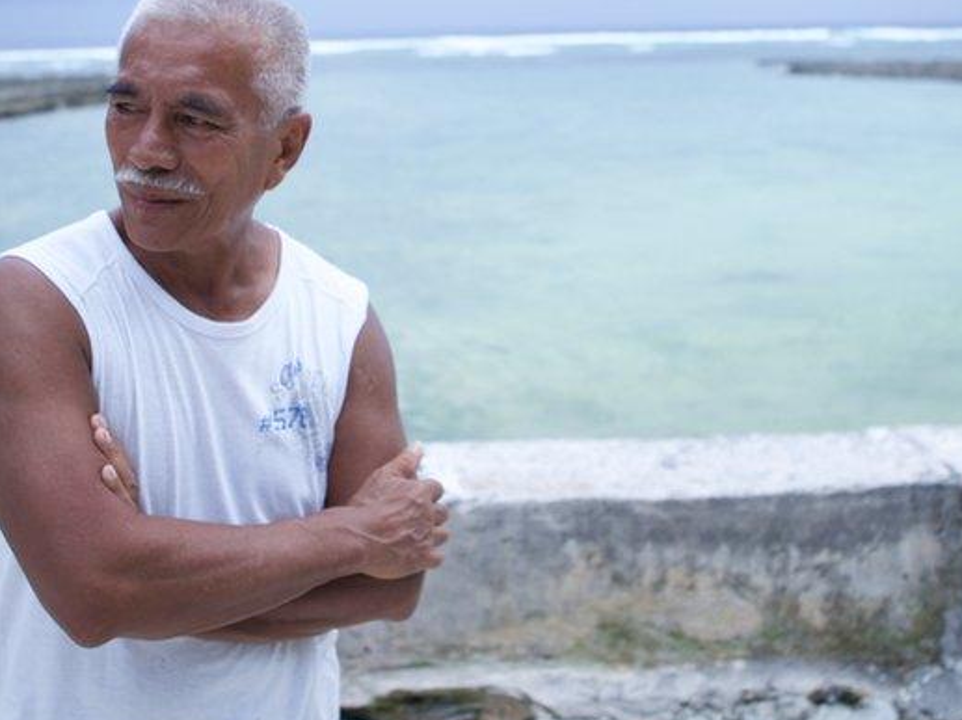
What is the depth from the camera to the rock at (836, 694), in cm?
263.9
